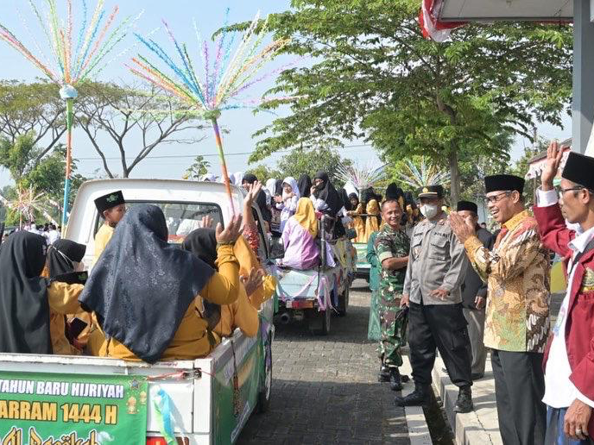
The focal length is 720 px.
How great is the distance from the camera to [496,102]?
1339 cm

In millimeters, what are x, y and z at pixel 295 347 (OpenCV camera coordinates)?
(-18, 1747, 9985)

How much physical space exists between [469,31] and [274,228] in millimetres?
5229

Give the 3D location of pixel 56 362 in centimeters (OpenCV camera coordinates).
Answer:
(-118, 69, 355)

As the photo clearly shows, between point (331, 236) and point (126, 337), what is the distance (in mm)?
8253

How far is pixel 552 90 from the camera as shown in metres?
12.7

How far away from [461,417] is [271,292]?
2.01 m

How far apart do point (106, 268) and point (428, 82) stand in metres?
11.7

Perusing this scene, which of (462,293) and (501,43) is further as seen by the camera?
(501,43)

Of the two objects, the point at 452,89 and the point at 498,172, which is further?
the point at 498,172

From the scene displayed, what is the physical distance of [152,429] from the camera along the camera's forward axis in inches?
137

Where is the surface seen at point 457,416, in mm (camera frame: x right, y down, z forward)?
(1383, 1681, 6185)

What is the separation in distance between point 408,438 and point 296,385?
1.98 meters

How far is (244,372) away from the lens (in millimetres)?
4844

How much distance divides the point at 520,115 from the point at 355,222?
186 inches

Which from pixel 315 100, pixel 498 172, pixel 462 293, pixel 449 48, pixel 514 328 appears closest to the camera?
pixel 514 328

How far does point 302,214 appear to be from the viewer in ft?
34.8

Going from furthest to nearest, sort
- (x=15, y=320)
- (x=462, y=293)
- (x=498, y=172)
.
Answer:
(x=498, y=172), (x=462, y=293), (x=15, y=320)

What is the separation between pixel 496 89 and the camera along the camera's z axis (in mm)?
12730

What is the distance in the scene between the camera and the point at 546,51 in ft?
43.3

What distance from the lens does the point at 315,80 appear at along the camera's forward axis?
15.0 meters

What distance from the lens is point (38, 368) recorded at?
3.56 meters

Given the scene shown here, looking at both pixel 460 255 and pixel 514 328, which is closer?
pixel 514 328
